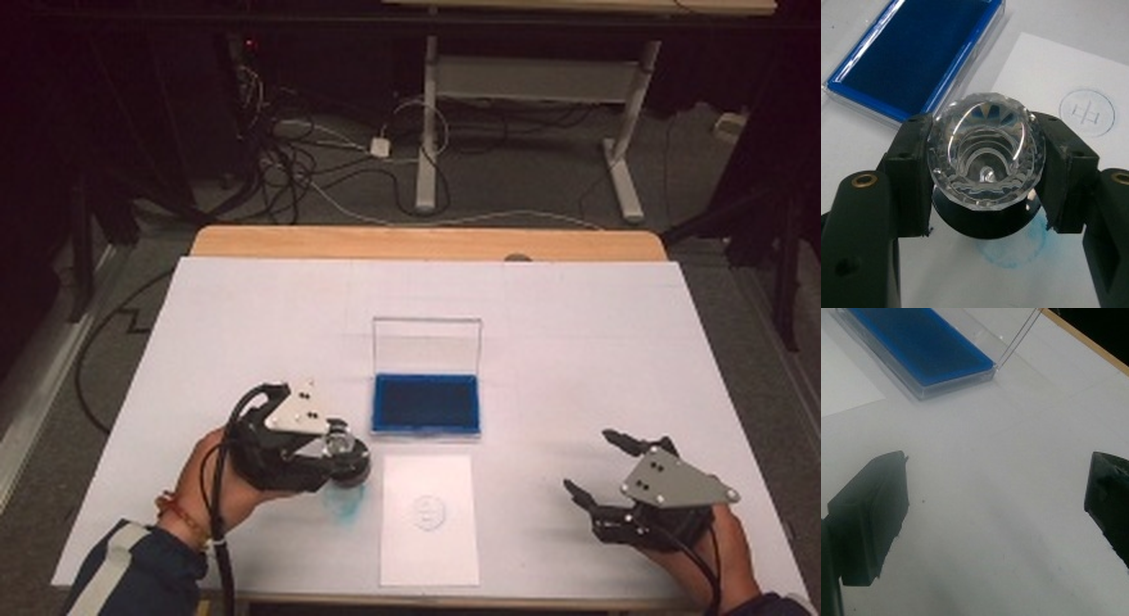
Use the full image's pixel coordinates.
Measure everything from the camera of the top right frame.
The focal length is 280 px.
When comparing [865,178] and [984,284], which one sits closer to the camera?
[865,178]

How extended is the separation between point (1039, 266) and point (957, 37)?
0.171 m

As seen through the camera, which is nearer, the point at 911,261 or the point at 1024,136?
the point at 1024,136

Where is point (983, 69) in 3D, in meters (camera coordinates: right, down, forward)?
(0.006, -0.066, 0.220)

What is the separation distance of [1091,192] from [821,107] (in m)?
0.206

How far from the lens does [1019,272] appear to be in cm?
16.7

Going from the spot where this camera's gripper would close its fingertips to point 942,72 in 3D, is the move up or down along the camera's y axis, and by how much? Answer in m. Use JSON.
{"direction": "up", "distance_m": 0.055}

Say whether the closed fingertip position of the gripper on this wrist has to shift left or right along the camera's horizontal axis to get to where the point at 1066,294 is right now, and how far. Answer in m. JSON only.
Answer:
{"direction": "right", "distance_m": 0.052}

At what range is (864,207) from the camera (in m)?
0.067

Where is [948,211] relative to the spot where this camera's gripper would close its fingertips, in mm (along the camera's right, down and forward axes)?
(-12, 29, 10)

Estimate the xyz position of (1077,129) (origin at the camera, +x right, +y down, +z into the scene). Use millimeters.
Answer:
(72, -18, 200)

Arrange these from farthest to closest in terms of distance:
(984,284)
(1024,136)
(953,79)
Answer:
1. (953,79)
2. (984,284)
3. (1024,136)

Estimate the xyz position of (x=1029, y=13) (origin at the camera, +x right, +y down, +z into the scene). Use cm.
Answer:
(4.7, -12.1, 24.0)

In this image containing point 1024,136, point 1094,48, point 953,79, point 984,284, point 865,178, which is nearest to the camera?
point 865,178

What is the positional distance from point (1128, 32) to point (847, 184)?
0.246 m

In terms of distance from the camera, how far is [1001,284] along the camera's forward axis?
0.165 m

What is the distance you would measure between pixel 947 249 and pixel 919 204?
3.88 inches

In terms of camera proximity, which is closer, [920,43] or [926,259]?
[926,259]

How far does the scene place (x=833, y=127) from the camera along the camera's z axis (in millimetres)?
205

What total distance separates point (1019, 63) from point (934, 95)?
0.075 meters

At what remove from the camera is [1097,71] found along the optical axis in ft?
0.710

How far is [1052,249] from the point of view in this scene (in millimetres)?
171

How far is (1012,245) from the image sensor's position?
0.173 meters

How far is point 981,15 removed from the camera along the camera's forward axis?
0.724 feet

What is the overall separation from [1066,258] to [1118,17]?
0.655 ft

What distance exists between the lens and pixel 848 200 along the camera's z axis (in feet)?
0.227

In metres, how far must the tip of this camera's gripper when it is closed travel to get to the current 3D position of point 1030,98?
0.116
